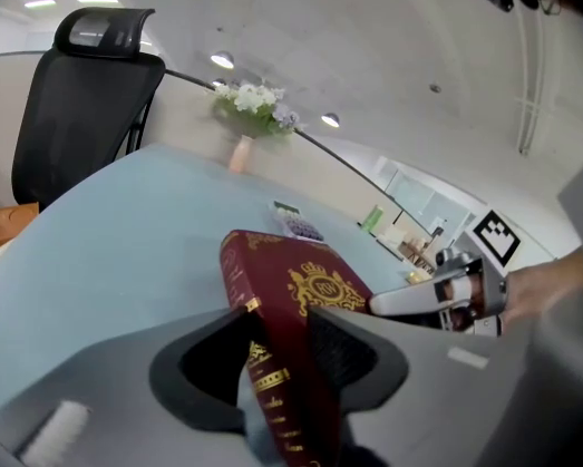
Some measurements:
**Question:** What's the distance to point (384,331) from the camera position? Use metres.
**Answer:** 0.069

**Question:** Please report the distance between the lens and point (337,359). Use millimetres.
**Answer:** 81

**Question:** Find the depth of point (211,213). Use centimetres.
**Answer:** 24.9

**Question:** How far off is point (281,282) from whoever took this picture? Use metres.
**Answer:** 0.139

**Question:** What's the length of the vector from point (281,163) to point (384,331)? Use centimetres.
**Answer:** 70.5

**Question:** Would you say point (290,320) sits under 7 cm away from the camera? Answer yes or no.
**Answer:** no

